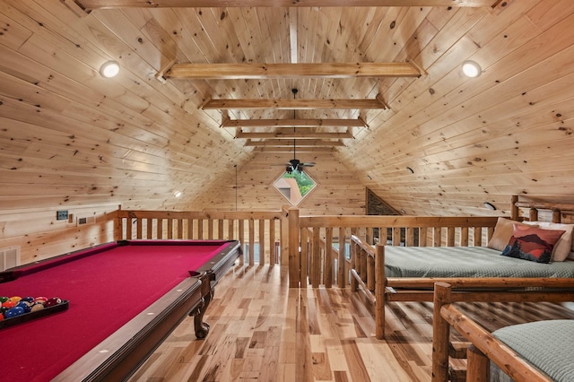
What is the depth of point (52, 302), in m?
1.19
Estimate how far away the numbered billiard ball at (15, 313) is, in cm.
108.3
